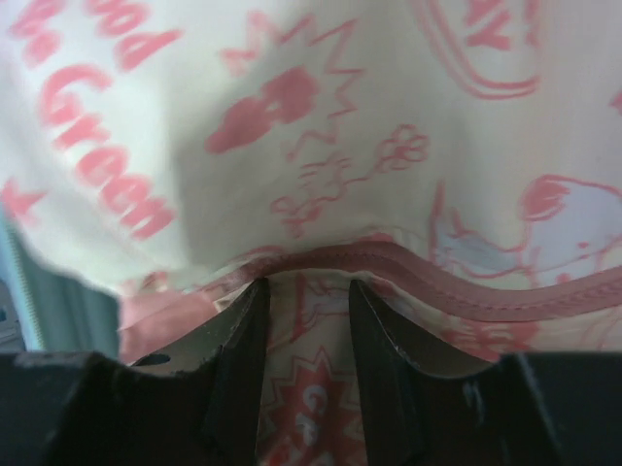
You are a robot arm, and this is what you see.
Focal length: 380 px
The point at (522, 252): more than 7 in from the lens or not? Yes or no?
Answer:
No.
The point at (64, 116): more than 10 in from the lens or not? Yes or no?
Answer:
No.
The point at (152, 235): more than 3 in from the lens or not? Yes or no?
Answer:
Yes.
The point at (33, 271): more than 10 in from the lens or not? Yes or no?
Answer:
No.
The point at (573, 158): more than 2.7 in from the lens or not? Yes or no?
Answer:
Yes.
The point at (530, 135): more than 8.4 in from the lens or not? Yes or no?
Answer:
No.
